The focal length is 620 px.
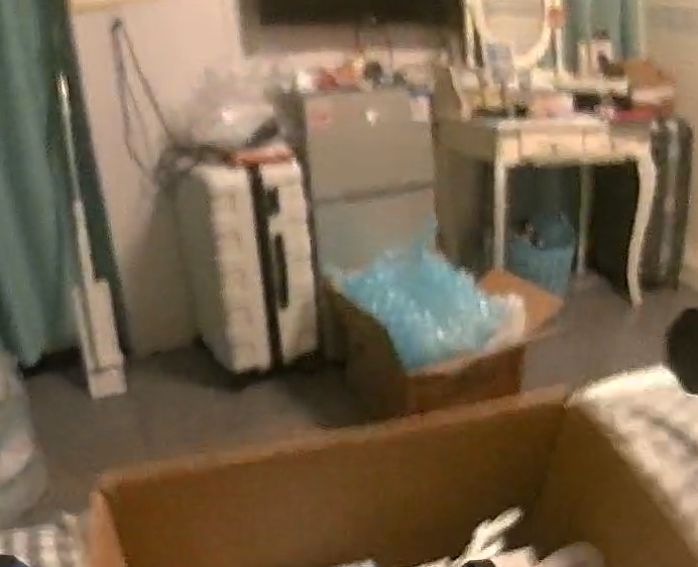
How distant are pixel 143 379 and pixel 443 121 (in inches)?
49.55

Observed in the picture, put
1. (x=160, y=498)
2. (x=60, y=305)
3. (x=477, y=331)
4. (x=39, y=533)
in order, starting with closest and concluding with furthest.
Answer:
(x=160, y=498), (x=39, y=533), (x=477, y=331), (x=60, y=305)

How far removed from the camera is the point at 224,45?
5.811ft

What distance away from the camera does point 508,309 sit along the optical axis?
1.498m

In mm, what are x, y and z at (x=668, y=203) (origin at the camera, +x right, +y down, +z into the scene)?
(1220, -350, 2151)

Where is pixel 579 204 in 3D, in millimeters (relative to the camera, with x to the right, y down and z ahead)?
(919, -339, 2361)

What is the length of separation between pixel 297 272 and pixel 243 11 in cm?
83.0

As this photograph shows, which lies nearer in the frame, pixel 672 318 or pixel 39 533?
pixel 39 533

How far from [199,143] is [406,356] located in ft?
2.601

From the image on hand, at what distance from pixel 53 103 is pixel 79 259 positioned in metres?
0.496

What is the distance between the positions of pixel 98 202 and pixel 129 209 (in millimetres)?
99

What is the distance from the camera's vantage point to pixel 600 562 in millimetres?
245

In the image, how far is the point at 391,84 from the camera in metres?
1.694

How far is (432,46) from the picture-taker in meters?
2.032

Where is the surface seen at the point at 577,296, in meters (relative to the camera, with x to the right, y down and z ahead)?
(0.852, 0.018, 2.222)

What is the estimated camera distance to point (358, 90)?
5.377ft

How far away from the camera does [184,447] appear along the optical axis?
1490 millimetres

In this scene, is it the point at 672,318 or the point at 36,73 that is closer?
the point at 36,73

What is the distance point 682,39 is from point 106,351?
97.61 inches

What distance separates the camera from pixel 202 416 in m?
1.617

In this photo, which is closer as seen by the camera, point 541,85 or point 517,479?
point 517,479

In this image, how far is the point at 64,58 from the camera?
163.6 cm

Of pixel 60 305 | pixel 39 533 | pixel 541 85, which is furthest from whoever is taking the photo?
pixel 541 85
